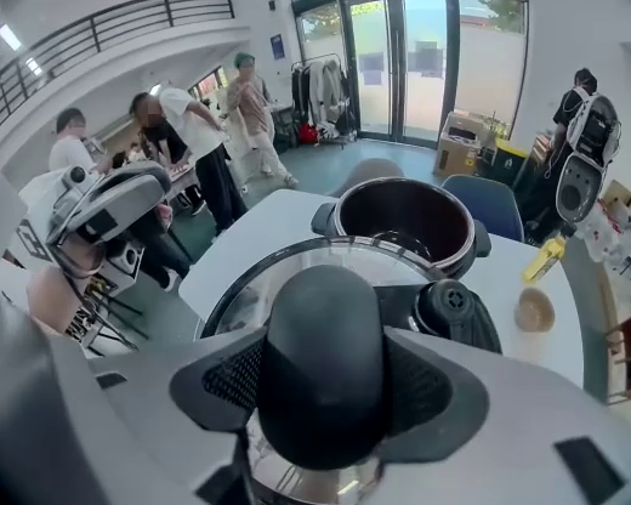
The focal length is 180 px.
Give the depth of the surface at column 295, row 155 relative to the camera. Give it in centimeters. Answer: 336.2 cm
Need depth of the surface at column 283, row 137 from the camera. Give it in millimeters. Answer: 3720 mm
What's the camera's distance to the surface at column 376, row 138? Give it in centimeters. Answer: 319.2 cm
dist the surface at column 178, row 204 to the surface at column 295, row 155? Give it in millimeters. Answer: 2340 mm
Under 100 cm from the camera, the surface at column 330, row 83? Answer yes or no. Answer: no
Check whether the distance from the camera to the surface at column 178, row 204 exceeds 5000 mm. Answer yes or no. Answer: no
